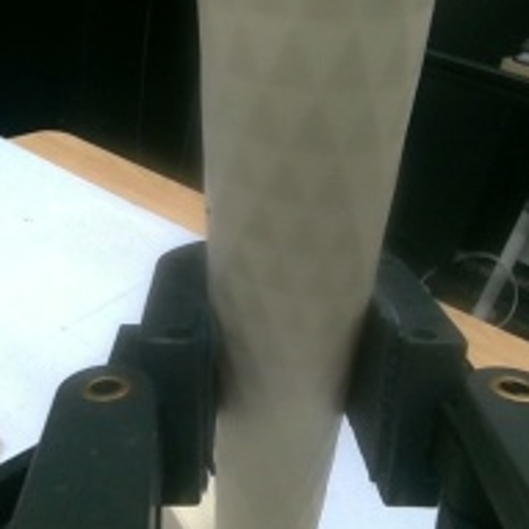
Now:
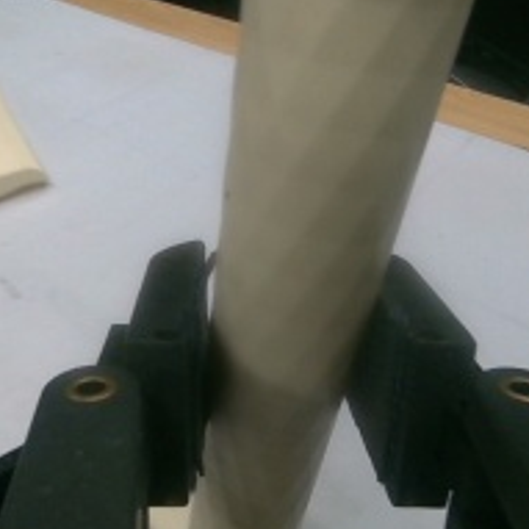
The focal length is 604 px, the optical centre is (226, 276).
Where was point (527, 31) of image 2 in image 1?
[423, 216]
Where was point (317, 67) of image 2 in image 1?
moved
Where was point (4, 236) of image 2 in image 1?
out of view
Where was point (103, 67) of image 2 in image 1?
[86, 248]
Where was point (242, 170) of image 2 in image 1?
moved
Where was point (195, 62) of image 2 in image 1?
hidden
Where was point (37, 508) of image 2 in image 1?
on the gripper
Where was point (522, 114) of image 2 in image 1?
out of view
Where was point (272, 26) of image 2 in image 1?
moved
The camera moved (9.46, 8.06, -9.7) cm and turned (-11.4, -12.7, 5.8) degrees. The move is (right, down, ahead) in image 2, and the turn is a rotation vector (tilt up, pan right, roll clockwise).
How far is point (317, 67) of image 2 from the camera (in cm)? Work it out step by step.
In image 1: it moved, so can't triangulate
Estimated depth: about 6.1 cm
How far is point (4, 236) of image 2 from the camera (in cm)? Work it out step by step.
In image 1: out of view, so can't triangulate
Estimated depth: about 35.1 cm
